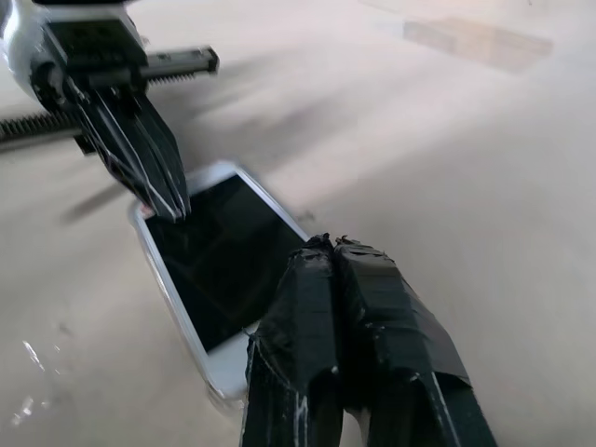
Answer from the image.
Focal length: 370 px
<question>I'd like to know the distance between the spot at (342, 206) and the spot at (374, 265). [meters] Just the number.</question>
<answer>0.095</answer>
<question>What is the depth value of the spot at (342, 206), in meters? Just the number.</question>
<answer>0.170</answer>
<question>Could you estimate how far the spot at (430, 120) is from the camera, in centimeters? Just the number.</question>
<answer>20.3</answer>
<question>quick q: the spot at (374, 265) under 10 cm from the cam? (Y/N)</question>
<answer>Y</answer>
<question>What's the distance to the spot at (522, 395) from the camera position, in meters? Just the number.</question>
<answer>0.105</answer>
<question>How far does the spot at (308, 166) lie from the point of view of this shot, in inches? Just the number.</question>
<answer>7.7</answer>
